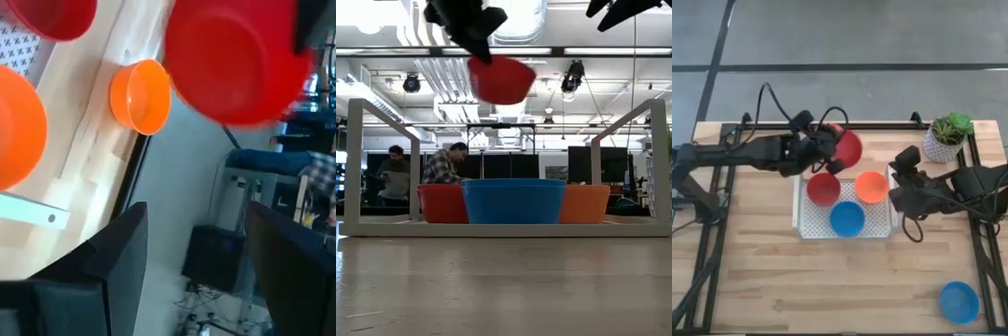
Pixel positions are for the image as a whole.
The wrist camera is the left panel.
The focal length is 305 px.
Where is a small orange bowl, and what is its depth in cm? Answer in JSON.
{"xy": [141, 95], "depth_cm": 53.1}
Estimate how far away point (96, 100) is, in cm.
44.9
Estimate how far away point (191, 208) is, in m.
2.76
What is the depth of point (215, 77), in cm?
22.1
